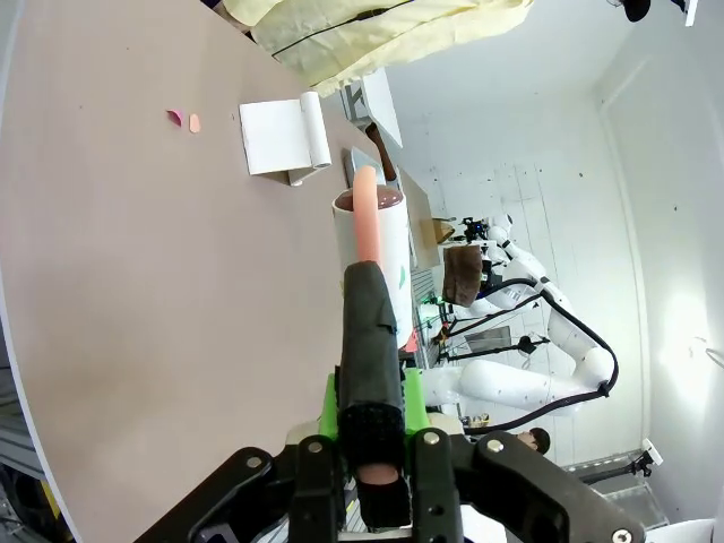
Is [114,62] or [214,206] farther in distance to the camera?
[214,206]

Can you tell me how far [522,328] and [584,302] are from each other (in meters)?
0.70

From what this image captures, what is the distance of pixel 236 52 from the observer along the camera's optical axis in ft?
1.65

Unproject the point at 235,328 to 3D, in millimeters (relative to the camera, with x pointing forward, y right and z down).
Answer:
(432, -147, 40)

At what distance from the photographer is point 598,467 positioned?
3.62 metres

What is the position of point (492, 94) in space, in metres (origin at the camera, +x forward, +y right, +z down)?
(3.602, 1.224, -1.964)

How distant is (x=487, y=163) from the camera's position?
3.87 metres

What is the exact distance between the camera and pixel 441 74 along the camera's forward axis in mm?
3305

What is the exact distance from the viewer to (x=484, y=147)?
12.667ft

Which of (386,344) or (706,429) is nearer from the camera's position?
(386,344)

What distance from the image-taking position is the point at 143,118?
1.058 feet

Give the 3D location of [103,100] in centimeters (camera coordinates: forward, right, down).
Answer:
(27.3, -23.0, -16.7)

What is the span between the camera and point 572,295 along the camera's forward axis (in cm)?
368.3

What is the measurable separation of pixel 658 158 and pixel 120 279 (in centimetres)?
347.6

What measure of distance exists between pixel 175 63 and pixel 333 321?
47.7 cm

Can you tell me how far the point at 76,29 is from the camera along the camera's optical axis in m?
0.23

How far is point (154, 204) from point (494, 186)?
155.27 inches

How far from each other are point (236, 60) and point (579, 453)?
4.55 meters

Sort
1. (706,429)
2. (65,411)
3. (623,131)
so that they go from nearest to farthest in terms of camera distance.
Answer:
(65,411) < (706,429) < (623,131)

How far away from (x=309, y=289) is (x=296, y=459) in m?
0.54

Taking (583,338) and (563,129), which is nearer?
(583,338)

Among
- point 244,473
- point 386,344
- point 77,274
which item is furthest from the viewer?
point 77,274

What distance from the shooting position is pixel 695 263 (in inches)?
89.45
